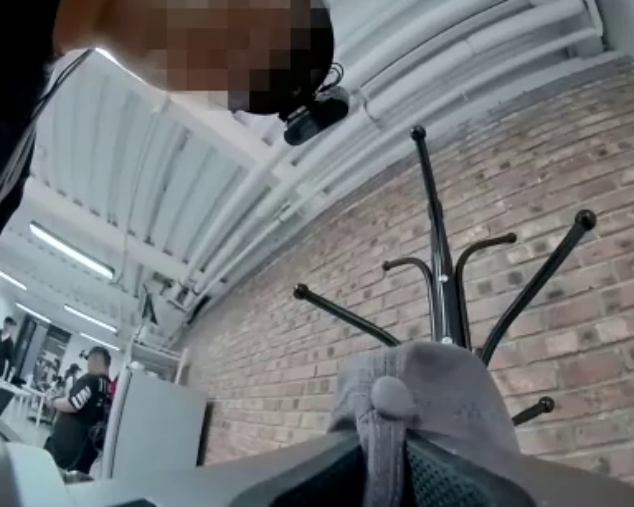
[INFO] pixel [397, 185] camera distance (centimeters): 109.5
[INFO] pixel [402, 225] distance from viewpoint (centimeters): 89.8
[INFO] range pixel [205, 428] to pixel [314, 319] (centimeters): 124.4
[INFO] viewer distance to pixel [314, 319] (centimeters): 101.3
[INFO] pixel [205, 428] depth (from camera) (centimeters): 143.0
